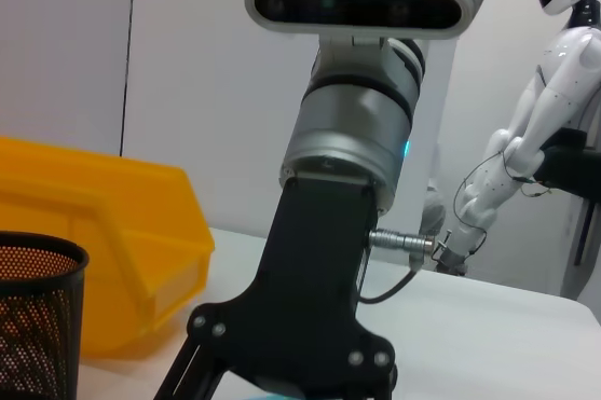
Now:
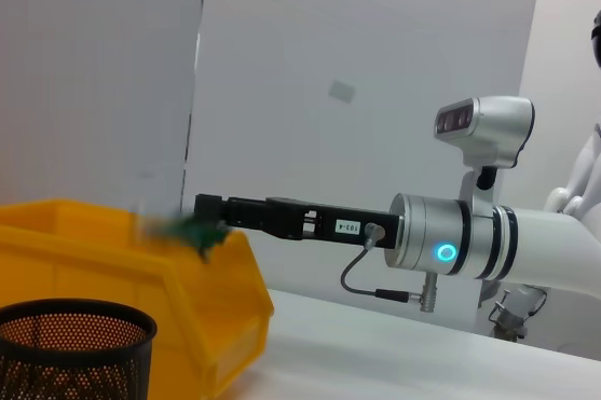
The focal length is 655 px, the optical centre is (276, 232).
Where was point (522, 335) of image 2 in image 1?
[463, 273]
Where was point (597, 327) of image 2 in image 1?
[533, 263]
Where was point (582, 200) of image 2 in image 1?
[522, 140]
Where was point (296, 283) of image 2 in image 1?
[240, 221]
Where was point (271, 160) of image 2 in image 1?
[213, 96]
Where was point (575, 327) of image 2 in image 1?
[513, 264]
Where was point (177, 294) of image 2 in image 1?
[112, 227]
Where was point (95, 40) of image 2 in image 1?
out of view
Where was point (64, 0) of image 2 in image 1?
out of view
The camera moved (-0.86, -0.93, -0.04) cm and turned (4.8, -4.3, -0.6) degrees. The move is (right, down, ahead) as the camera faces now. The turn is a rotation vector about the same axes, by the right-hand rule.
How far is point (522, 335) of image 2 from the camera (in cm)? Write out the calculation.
Match in image 1: (463, 273)
Lens distortion: small
Corrected for the turn = (463, 273) rotated by (-4.8, 4.3, 0.6) degrees = (519, 333)
Shift in x = 519 − 522 = -3 px, too small to triangulate
Depth ≈ 197.0 cm
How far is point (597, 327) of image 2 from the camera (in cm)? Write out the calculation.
Match in image 1: (533, 263)
Lens distortion: small
Corrected for the turn = (533, 263) rotated by (-4.8, 4.3, 0.6) degrees = (593, 323)
Shift in x = 593 − 597 = -4 px, too small to triangulate
Depth ≈ 237.5 cm
